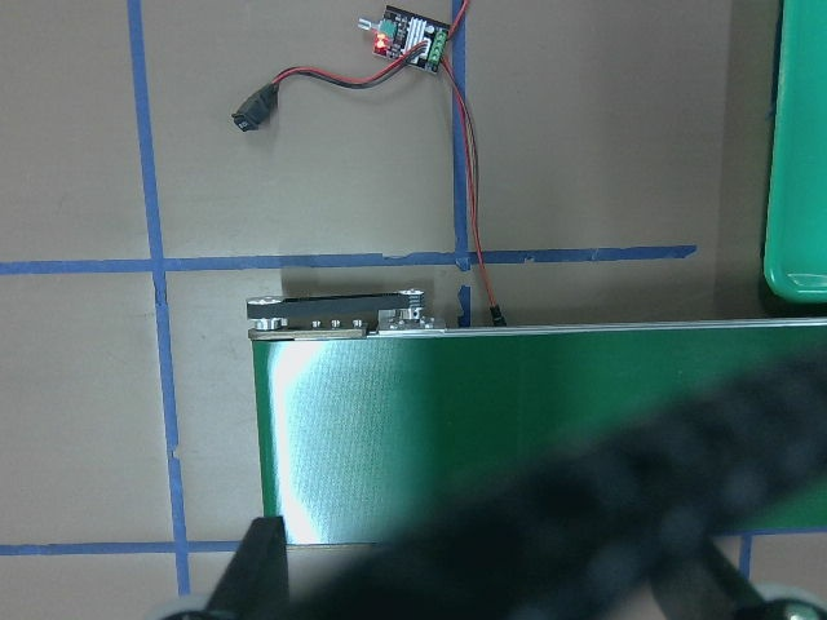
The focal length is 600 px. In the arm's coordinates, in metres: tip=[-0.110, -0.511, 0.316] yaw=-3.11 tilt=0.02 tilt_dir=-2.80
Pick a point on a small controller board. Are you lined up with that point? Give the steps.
Small controller board: at (401, 31)
Where the gripper would land: (430, 356)
Gap right in the picture ≈ -0.014 m
Gap up in the picture ≈ 0.234 m
Picture right, in the arm's axes = (cos(yaw), sin(yaw)) = (cos(-3.11), sin(-3.11)) = (-1.000, -0.032)
Picture up, in the arm's axes = (-sin(yaw), cos(yaw)) = (0.032, -1.000)
Move = gap right × picture right + gap up × picture up = -0.014 × (-1.000, -0.032) + 0.234 × (0.032, -1.000) = (0.021, -0.234) m
Goal = tip + move = (-0.110, -0.511) + (0.021, -0.234) = (-0.089, -0.745) m
Distance to move = √(0.021² + (-0.234)²) = 0.235 m
Lined up (within 0.02 m)? 0.235 ≥ 0.02, so no
